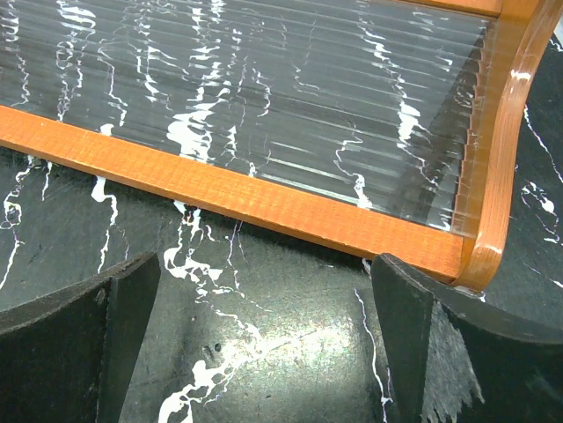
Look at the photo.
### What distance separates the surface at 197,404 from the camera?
6.4 inches.

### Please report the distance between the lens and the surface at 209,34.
10.0 inches.

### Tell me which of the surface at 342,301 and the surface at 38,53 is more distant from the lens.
The surface at 38,53.

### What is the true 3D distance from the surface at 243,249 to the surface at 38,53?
8.0 inches.

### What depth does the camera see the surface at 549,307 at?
6.8 inches.

